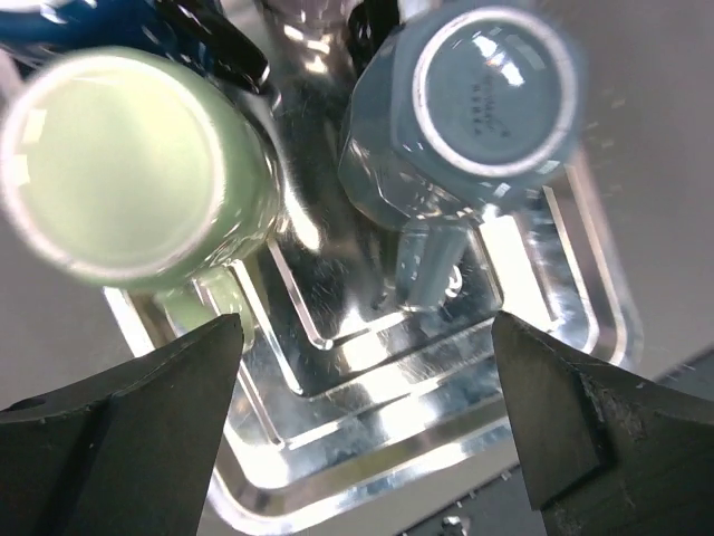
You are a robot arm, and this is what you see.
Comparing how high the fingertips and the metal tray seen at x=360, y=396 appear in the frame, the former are higher.
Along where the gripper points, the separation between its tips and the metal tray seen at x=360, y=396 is 0.022 m.
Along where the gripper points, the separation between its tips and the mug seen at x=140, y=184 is 0.031 m.
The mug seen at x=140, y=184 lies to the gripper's left.
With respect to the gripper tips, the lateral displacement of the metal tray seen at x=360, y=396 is 0.002 m left.
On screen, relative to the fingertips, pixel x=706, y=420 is lower.
